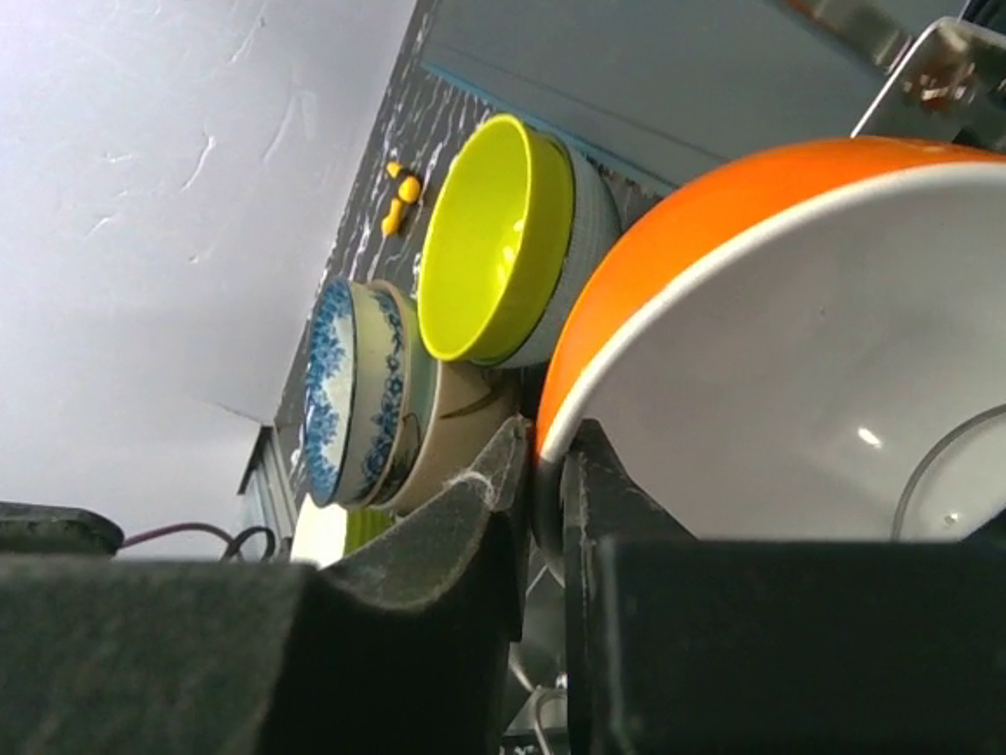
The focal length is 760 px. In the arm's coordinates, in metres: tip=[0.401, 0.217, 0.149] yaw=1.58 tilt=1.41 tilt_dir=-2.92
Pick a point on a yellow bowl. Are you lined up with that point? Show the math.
Yellow bowl: pixel (503, 207)
Where the gripper would land if it went straight down: (676, 462)
Offset right in the image ~ -0.155 m
Offset up in the image ~ 0.174 m
Image right, in the arm's axes = (cos(yaw), sin(yaw)) = (cos(1.58), sin(1.58)) = (-0.009, 1.000)
Image up, in the arm's axes = (-sin(yaw), cos(yaw)) = (-1.000, -0.009)
Move = offset right * image right + offset up * image up = -0.155 * (-0.009, 1.000) + 0.174 * (-1.000, -0.009) = (-0.173, -0.157) m
Target = tip + move = (0.401, 0.217) + (-0.173, -0.157) = (0.228, 0.060) m
Distance to move = sqrt((-0.173)**2 + (-0.157)**2) = 0.234 m
Lined up (within 0.02 m)? 0.234 >= 0.02, so no
